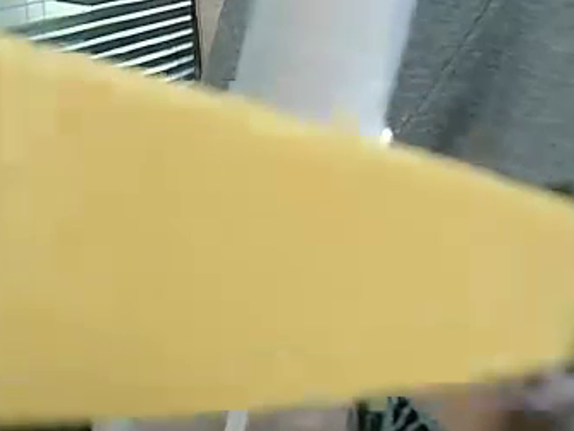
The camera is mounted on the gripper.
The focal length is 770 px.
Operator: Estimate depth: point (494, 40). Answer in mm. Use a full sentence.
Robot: Point (494, 40) is at a depth of 439 millimeters.
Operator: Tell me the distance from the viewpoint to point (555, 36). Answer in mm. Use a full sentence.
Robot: The photo places point (555, 36) at a depth of 419 millimeters.
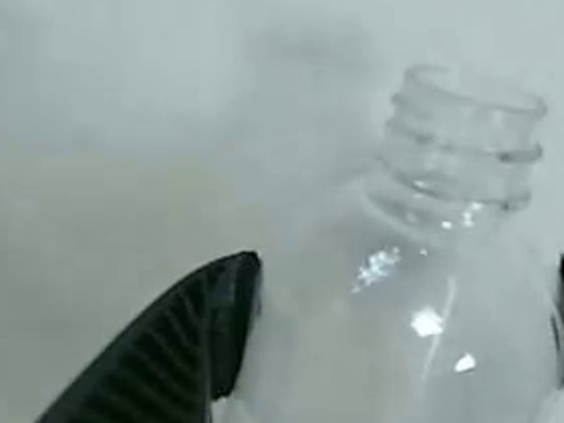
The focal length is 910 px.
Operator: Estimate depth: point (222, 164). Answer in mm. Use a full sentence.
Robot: Point (222, 164) is at a depth of 142 millimeters.
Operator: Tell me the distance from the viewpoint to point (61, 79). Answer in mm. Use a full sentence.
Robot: The photo places point (61, 79) at a depth of 139 millimeters.
